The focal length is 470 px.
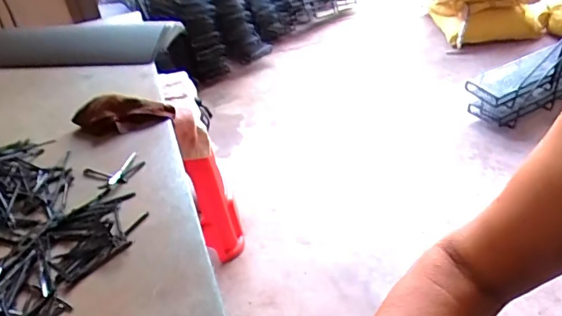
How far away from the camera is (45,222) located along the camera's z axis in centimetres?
69.6

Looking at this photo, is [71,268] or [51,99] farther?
[51,99]

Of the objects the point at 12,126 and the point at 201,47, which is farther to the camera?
the point at 201,47

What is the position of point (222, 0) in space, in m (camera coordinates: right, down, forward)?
(-0.208, -0.560, 1.661)

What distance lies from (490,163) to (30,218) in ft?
4.12

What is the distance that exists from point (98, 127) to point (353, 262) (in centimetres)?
74.8

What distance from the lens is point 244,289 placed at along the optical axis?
1.24m

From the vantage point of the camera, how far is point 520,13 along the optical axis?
224.3cm

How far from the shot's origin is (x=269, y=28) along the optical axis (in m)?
1.89

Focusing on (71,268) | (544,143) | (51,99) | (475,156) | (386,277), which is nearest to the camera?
(544,143)

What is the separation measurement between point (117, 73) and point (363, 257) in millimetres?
784

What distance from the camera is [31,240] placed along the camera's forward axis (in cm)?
67.4

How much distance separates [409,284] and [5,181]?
0.68 m

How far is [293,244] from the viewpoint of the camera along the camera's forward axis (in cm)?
133.3

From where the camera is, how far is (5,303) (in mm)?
578

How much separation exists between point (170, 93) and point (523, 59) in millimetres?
1289

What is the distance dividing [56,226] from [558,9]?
8.146 feet

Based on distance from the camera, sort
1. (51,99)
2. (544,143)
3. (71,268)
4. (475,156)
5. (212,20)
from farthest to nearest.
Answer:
(212,20), (475,156), (51,99), (71,268), (544,143)

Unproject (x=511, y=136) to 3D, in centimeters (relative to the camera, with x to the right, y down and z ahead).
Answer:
(76.3, -7.2, 155.2)

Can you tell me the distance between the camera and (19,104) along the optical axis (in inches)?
36.87

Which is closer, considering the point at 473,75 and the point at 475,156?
the point at 475,156

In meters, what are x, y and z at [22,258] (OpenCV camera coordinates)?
(-0.351, 0.136, 0.635)

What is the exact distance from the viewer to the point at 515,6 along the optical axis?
2215 millimetres
